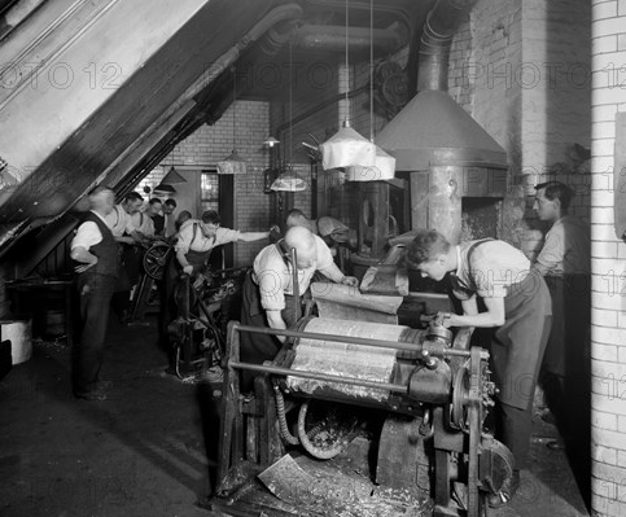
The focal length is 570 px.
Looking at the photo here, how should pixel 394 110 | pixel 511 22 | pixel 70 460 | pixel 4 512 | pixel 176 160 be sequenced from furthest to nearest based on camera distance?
1. pixel 176 160
2. pixel 394 110
3. pixel 511 22
4. pixel 70 460
5. pixel 4 512

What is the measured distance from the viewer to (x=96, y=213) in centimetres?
548

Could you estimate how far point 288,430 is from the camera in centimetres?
394

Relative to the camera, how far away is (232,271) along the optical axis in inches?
275

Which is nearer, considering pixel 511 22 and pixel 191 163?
pixel 511 22

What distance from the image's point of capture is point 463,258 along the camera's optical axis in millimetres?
3917

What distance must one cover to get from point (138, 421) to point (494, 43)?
5252 mm

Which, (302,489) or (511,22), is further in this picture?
(511,22)

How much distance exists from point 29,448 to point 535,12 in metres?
6.03

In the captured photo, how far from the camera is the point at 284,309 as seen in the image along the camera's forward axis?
15.3ft

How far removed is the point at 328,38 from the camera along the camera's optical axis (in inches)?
324

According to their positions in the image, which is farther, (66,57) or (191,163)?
(191,163)

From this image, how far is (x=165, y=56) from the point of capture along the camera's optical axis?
3788 millimetres

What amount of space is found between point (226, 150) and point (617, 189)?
1202 cm

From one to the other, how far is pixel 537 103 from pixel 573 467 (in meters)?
3.52

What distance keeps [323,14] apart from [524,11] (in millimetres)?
3404

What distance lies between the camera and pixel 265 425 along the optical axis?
3767mm

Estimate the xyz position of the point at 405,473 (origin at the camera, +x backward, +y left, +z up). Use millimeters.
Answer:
(-3561, -584, -1364)

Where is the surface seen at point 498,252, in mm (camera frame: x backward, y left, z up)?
(-3812, -1249, 43)

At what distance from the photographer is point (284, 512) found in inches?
134

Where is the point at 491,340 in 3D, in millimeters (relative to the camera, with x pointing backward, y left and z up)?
(-4166, -1323, -604)

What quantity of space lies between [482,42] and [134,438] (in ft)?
17.8

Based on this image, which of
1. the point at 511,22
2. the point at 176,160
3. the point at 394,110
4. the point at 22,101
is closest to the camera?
the point at 22,101
